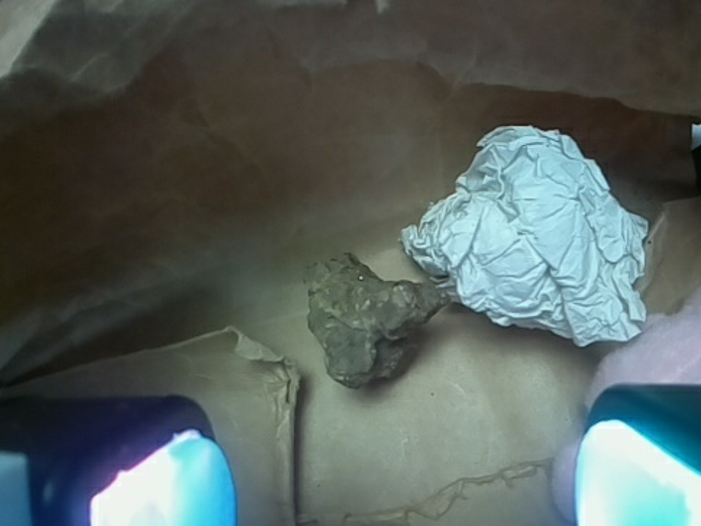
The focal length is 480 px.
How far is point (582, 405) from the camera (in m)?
0.128
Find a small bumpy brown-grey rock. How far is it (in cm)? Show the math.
Pixel: (364, 319)
Edges: (341, 383), (380, 278)
Span in pixels = √((380 - 341)² + (383 - 278)²) = 112 px
Actual span ≈ 2.7 cm
Distance = focal length · actual span / span in pixels = 480 · 2.7 / 112 = 11.6 cm
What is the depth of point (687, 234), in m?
0.144
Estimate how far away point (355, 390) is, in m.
0.134
